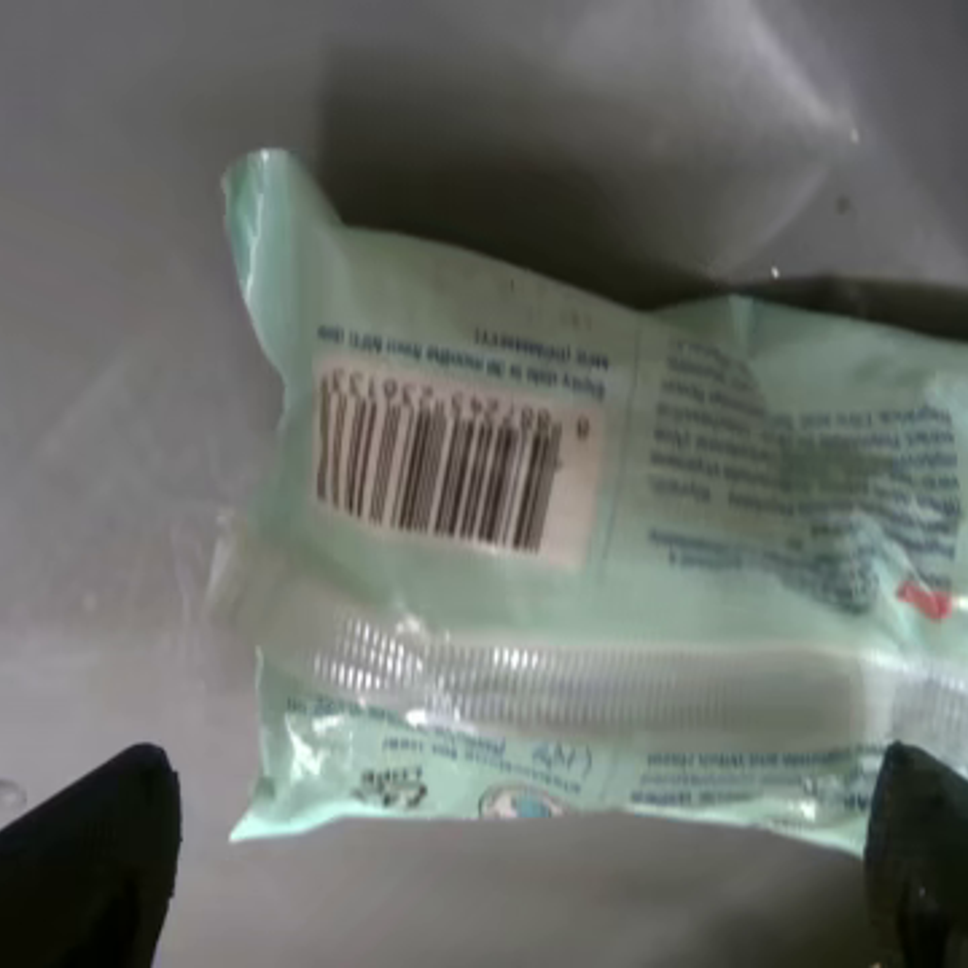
How much is the width of the barcode near (x=455, y=461)?
(A) 3.2 cm
(B) 1.5 cm

B

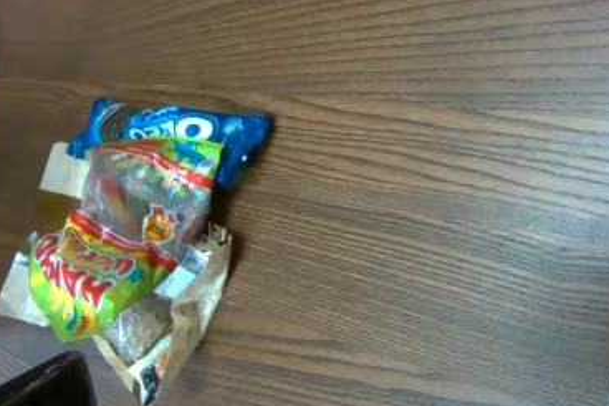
How much is the width of the snack pouch near (x=101, y=262)?
(A) 5.0 cm
(B) 3.1 cm
(C) 8.2 cm

C

